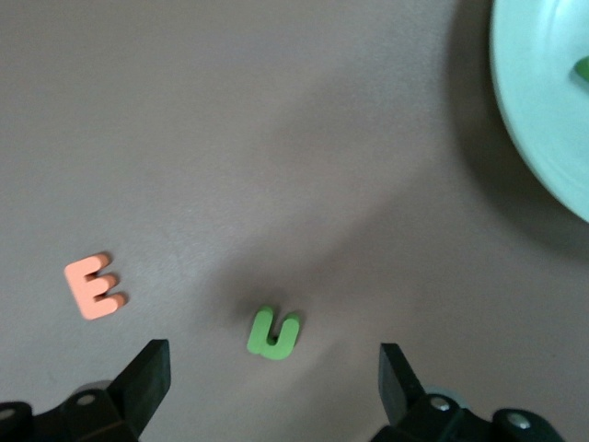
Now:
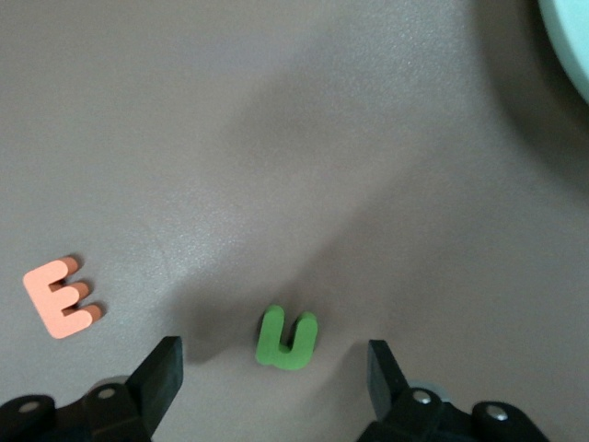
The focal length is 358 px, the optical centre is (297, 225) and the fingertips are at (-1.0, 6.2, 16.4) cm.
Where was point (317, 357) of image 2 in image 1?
[297, 350]
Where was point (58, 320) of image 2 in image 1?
[90, 305]
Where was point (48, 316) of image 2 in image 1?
[82, 301]
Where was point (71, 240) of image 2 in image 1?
[104, 240]
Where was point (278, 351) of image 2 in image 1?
[265, 343]
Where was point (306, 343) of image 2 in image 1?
[288, 339]
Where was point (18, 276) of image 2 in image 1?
[61, 267]
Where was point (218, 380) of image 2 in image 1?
[214, 363]
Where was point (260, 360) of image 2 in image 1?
[251, 349]
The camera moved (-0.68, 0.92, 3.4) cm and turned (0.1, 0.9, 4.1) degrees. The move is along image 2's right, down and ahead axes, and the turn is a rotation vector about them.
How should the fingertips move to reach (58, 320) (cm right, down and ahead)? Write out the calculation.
Match in image 1: (90, 305)
Lens distortion: small
With the camera's turn undone = (90, 305) rotated by (-0.1, -0.9, -4.1) degrees = (89, 321)
Parallax in x = 89 - 58 = 31 px
Pixels from centre = 89 - 297 = -208 px
Depth = (focal length * move right - pixels from centre * move ahead) / parallax = (358 * (-0.68) - (-208) * 3.4) / 31 = (-243.44 - (-707.2)) / 31 = 463.76 / 31 = 15.0 cm
Right of the camera = (x - centre x) * depth / focal length = (58 - 297) * 15.0 / 358 = -10.0 cm
Down from the camera = (y - centre y) * depth / focal length = (320 - 225) * 15.0 / 358 = 4.0 cm
Offset = (right, down, depth) - fingertips = (-10.0, 4.0, 15.0) - (-1.0, 6.2, 16.4) = (-9.0, -2.2, -1.4) cm
Between the fingers? no
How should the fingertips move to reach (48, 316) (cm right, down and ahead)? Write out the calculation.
Match in image 1: (82, 301)
Lens distortion: small
With the camera's turn undone = (82, 301) rotated by (-0.1, -0.9, -4.1) degrees = (80, 318)
Parallax in x = 80 - 48 = 32 px
Pixels from centre = 80 - 297 = -217 px
Depth = (focal length * move right - pixels from centre * move ahead) / parallax = (358 * (-0.68) - (-217) * 3.4) / 32 = (-243.44 - (-737.8)) / 32 = 494.36 / 32 = 15.4 cm
Right of the camera = (x - centre x) * depth / focal length = (48 - 297) * 15.4 / 358 = -10.7 cm
Down from the camera = (y - centre y) * depth / focal length = (316 - 225) * 15.4 / 358 = 3.9 cm
Offset = (right, down, depth) - fingertips = (-10.7, 3.9, 15.4) - (-1.0, 6.2, 16.4) = (-9.7, -2.3, -1.0) cm
Between the fingers? no
